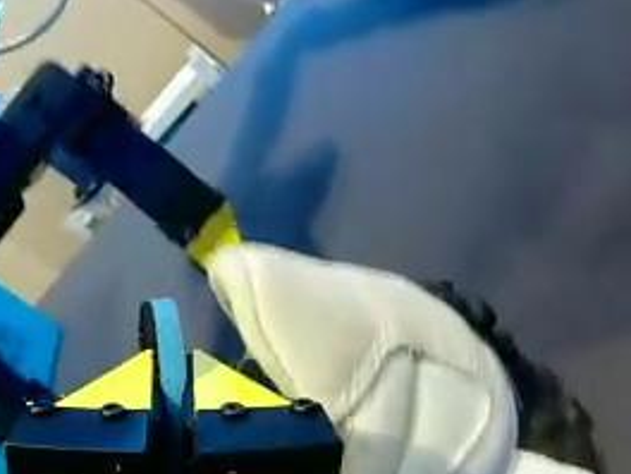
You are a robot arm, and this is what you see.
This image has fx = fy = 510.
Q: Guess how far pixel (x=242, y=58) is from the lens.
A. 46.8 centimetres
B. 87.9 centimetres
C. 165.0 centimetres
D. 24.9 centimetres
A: B
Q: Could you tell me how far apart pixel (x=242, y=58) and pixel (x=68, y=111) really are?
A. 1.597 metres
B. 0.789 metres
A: B
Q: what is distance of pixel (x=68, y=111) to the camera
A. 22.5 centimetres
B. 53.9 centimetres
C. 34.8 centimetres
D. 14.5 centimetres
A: D
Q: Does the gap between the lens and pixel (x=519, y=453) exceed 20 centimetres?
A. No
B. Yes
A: A
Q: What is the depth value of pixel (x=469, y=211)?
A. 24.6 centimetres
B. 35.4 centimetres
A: A
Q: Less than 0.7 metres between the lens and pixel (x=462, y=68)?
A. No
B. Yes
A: B
